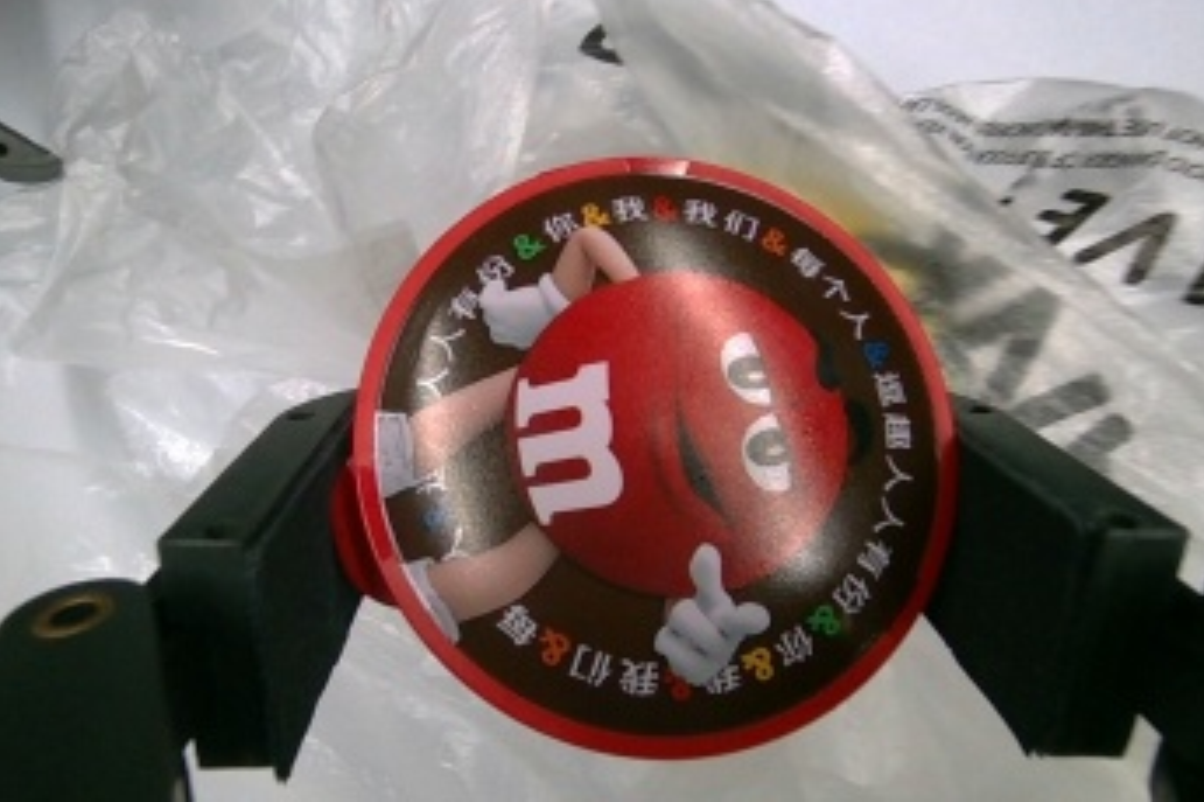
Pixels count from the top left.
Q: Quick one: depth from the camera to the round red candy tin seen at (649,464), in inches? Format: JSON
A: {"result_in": 3.2}
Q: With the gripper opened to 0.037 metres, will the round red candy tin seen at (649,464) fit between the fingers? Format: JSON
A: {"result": false}
